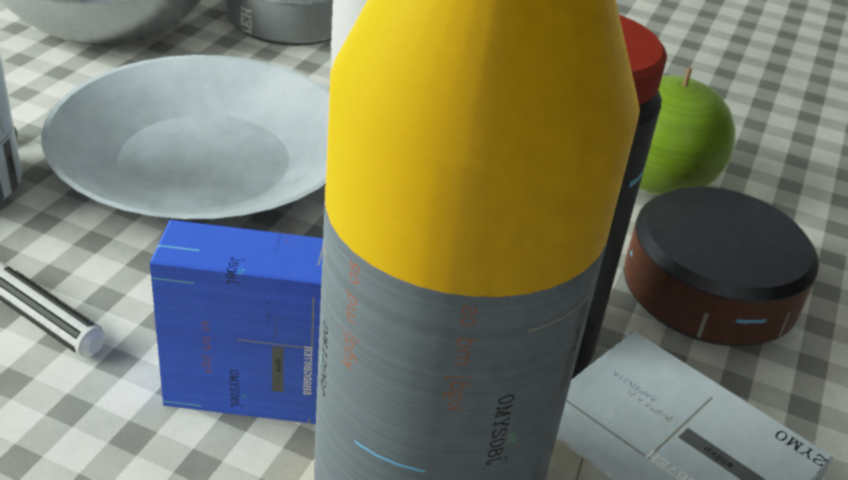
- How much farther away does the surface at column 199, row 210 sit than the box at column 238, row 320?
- About 4.8 inches.
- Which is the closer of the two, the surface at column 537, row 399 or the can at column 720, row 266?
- The surface at column 537, row 399.
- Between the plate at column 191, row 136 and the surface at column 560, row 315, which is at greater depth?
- The plate at column 191, row 136.
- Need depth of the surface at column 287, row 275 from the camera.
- About 14.0 inches.
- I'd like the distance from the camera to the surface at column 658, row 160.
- About 20.3 inches.
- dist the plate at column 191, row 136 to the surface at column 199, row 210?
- About 2.9 inches.
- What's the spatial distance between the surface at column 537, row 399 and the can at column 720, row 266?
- About 8.1 inches.
